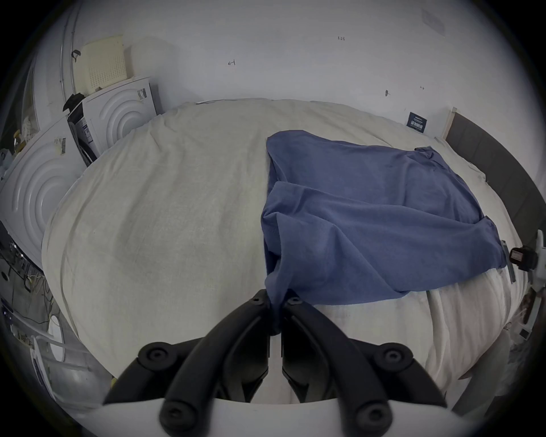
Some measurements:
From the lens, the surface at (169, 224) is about 0.183 m away.
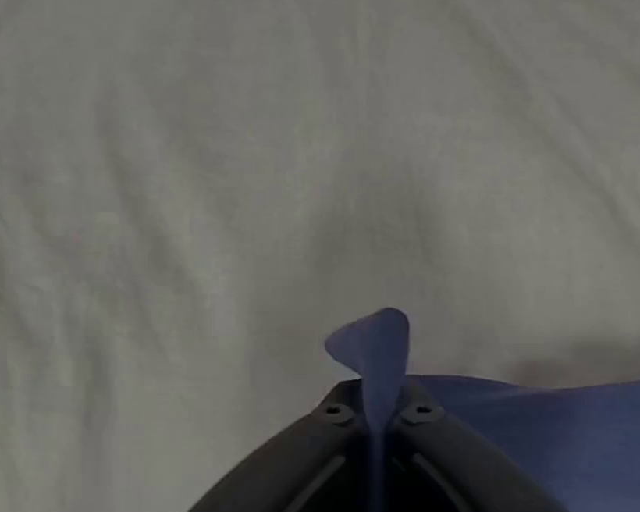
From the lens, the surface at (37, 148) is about 0.252 m away.
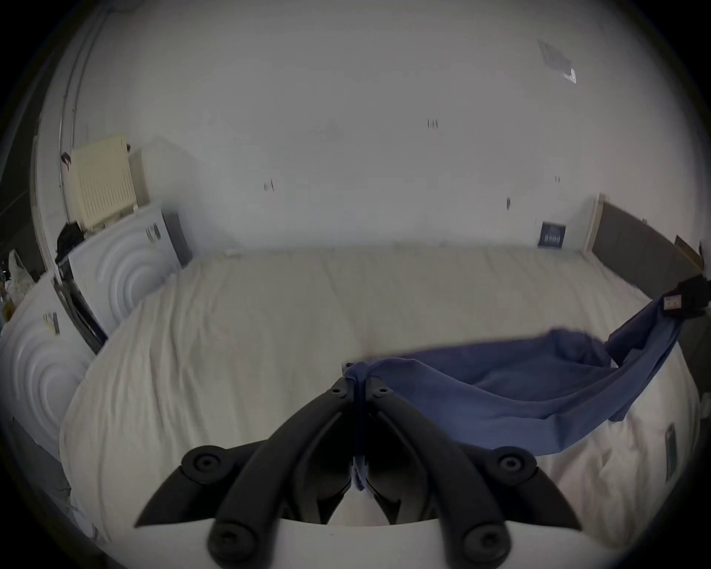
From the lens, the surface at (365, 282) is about 0.550 m away.
